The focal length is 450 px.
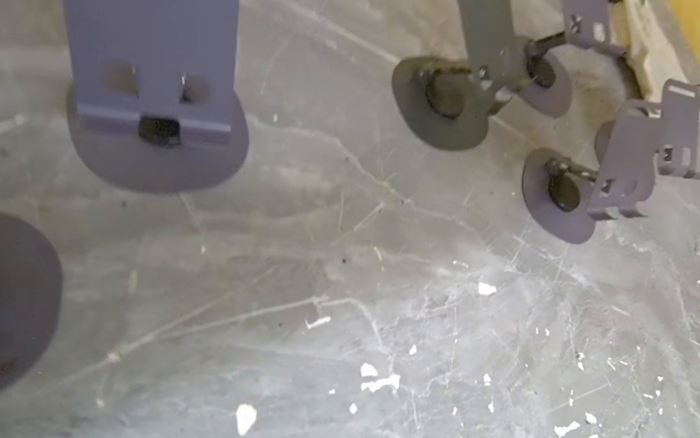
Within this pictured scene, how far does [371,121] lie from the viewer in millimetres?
330

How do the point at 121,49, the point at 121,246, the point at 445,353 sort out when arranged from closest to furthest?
the point at 121,49 < the point at 121,246 < the point at 445,353

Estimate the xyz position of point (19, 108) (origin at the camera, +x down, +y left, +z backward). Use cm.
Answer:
(-4.8, 15.3, -27.0)

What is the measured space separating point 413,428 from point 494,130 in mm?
233

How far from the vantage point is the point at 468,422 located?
262 mm

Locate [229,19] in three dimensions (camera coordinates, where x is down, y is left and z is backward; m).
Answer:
(-0.079, 0.047, -0.216)

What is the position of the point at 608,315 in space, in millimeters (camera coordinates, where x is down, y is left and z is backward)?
(74, -213, -327)

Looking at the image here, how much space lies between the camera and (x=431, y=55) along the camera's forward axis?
0.376 meters

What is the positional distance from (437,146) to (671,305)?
0.856 feet

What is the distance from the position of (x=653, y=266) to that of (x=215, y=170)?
0.370m

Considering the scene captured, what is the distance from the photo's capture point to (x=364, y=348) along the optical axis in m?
0.265

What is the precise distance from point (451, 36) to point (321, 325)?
0.873ft

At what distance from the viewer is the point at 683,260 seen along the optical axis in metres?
0.380

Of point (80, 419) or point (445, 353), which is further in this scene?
point (445, 353)

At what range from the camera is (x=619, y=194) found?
0.306 metres

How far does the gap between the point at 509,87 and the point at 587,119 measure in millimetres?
157

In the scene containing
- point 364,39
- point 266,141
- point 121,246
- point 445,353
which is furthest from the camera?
point 364,39

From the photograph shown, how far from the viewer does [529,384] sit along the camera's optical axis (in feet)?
0.932

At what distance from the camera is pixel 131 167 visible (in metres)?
0.272

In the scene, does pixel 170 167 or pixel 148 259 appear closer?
pixel 148 259

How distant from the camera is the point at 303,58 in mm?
335

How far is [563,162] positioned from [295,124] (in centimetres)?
21.8
